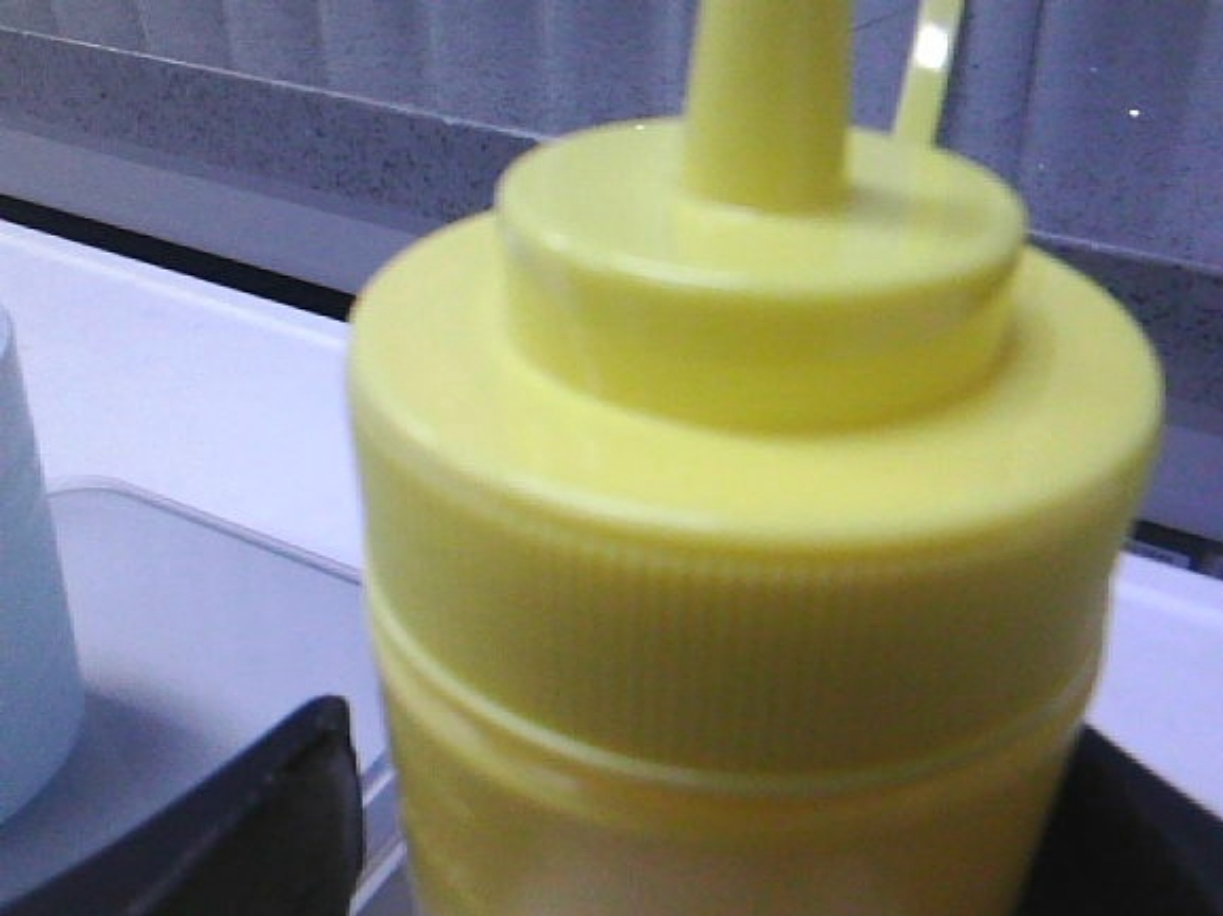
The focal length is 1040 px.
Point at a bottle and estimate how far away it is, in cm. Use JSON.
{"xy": [742, 552], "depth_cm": 5.8}
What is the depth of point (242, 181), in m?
0.424
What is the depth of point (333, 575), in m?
0.248
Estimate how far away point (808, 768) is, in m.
0.066
